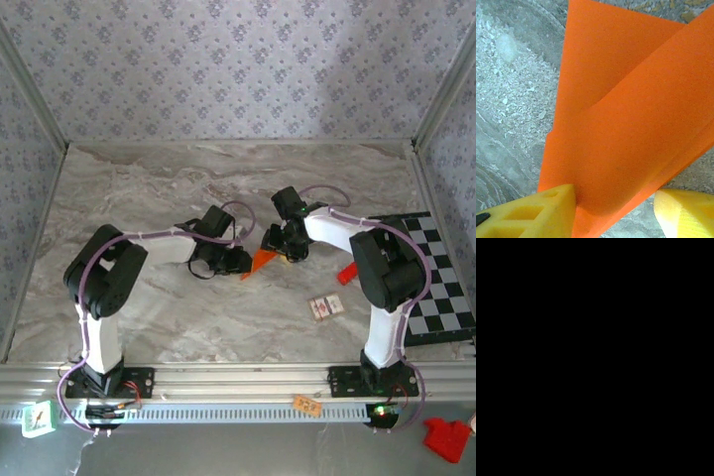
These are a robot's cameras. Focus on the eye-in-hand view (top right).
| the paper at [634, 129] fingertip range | 3.6 cm |
